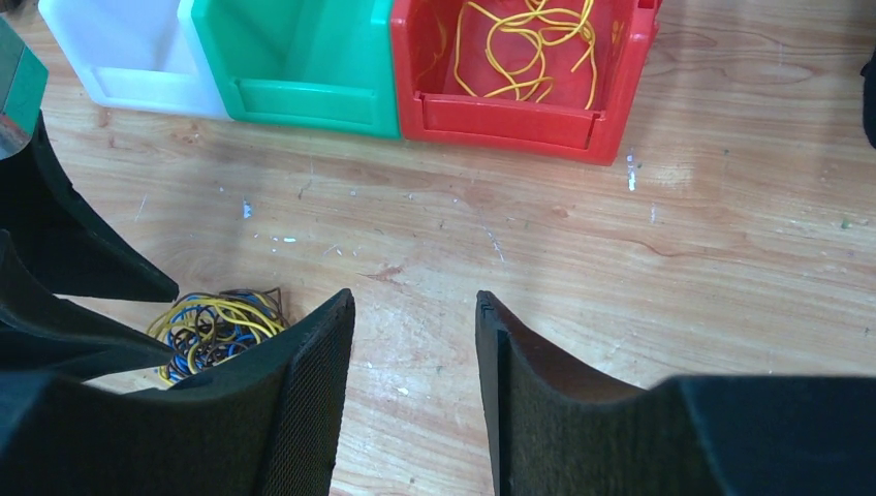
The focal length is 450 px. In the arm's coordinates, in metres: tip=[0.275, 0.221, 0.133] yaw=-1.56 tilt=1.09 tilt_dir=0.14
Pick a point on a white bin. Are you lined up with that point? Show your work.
White bin: pixel (129, 43)
Spot straight below the gripper: (472, 318)
Gap right in the picture ≈ -0.252 m
Gap up in the picture ≈ 0.204 m
Picture right, in the arm's axes = (cos(yaw), sin(yaw)) = (cos(-1.56), sin(-1.56)) = (0.011, -1.000)
Picture up, in the arm's axes = (-sin(yaw), cos(yaw)) = (1.000, 0.011)
Move = gap right * picture right + gap up * picture up = -0.252 * (0.011, -1.000) + 0.204 * (1.000, 0.011) = (0.201, 0.254) m
Goal = tip + move = (0.275, 0.221) + (0.201, 0.254) = (0.476, 0.475) m
Distance to move = sqrt(0.201^2 + 0.254^2) = 0.324 m
Lined up (within 0.02 m)? 0.324 >= 0.02, so no
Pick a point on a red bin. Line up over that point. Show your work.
Red bin: pixel (549, 128)
Spot straight below the gripper: (472, 318)
Gap right in the picture ≈ 0.048 m
Gap up in the picture ≈ 0.096 m
Picture right, in the arm's axes = (cos(yaw), sin(yaw)) = (cos(-1.56), sin(-1.56)) = (0.011, -1.000)
Picture up, in the arm's axes = (-sin(yaw), cos(yaw)) = (1.000, 0.011)
Move = gap right * picture right + gap up * picture up = 0.048 * (0.011, -1.000) + 0.096 * (1.000, 0.011) = (0.097, -0.047) m
Goal = tip + move = (0.275, 0.221) + (0.097, -0.047) = (0.372, 0.174) m
Distance to move = sqrt(0.097^2 + (-0.047)^2) = 0.108 m
Lined up before the move (within 0.02 m)? 0.108 >= 0.02, so no
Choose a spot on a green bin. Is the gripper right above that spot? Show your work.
Green bin: pixel (300, 52)
Spot straight below the gripper: (472, 318)
Gap right in the picture ≈ -0.122 m
Gap up in the picture ≈ 0.191 m
Picture right, in the arm's axes = (cos(yaw), sin(yaw)) = (cos(-1.56), sin(-1.56)) = (0.011, -1.000)
Picture up, in the arm's axes = (-sin(yaw), cos(yaw)) = (1.000, 0.011)
Move = gap right * picture right + gap up * picture up = -0.122 * (0.011, -1.000) + 0.191 * (1.000, 0.011) = (0.190, 0.124) m
Goal = tip + move = (0.275, 0.221) + (0.190, 0.124) = (0.465, 0.345) m
Distance to move = sqrt(0.190^2 + 0.124^2) = 0.227 m
Lined up (within 0.02 m)? 0.227 >= 0.02, so no
